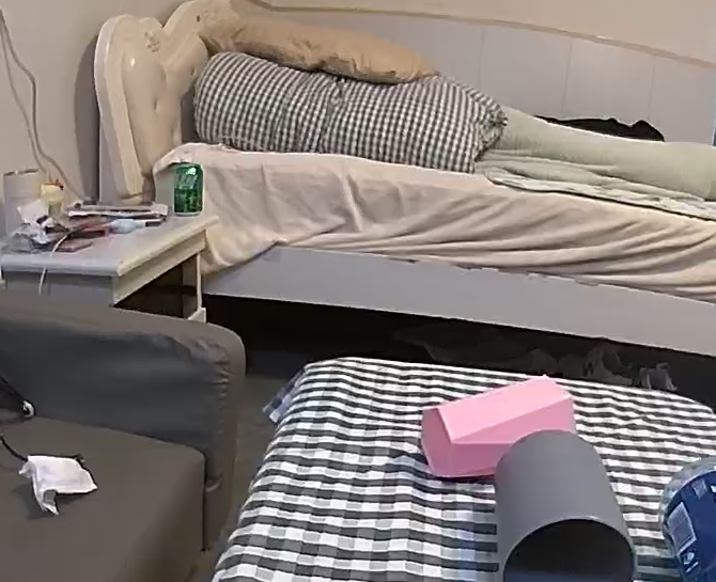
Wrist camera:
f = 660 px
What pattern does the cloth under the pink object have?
A checked gingham pattern
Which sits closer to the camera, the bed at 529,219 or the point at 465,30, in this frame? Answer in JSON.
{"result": "bed at 529,219"}
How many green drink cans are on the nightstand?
There is one green can on the nightstand.
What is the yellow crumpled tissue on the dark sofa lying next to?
The tissue is white, not yellow; it's by a dark cable.
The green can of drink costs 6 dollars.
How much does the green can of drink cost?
The green can of drink costs 6 dollars.
